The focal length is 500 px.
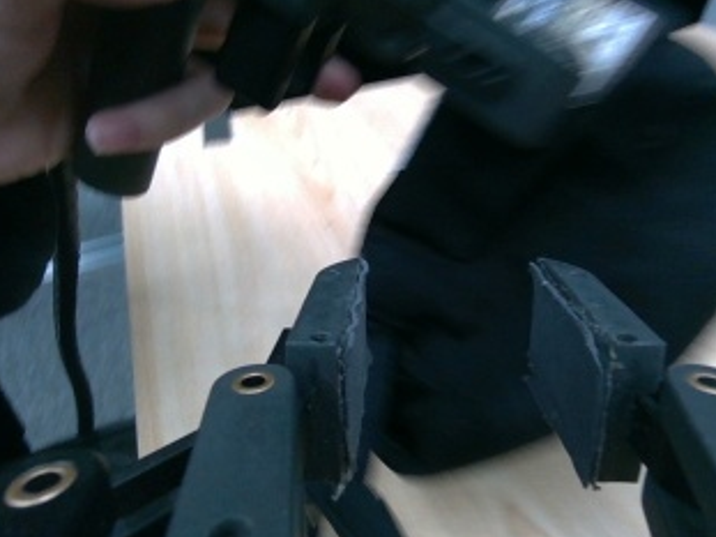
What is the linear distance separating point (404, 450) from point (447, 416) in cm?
2.4

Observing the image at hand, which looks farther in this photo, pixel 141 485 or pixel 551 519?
pixel 551 519

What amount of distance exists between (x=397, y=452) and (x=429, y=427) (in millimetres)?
18

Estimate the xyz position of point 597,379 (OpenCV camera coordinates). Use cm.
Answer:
(3.5, 1.6, 7.1)

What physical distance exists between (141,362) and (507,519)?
0.581 feet

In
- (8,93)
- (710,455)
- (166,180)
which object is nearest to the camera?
(710,455)

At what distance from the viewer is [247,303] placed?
0.880ft

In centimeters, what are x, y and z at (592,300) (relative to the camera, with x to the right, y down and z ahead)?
(4.0, 0.6, 8.2)

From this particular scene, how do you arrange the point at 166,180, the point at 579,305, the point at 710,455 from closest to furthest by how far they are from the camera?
the point at 710,455 → the point at 579,305 → the point at 166,180

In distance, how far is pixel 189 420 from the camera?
0.22 m

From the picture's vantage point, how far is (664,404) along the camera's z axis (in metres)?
0.06

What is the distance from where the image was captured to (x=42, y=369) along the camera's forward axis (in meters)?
1.10

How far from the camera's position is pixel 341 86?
0.16 meters

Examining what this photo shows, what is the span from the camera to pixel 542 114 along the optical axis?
0.12 meters

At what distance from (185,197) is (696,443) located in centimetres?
32.9

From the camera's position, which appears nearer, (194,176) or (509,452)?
(509,452)

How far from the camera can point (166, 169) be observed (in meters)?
0.36

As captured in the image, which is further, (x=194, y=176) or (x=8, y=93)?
(x=194, y=176)

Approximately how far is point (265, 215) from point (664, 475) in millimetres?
282

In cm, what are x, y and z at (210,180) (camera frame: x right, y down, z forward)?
(-9.9, -6.0, 35.2)

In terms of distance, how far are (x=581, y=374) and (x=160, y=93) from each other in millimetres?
136

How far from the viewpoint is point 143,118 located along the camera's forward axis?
0.492 ft

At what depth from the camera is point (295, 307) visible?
0.26 m
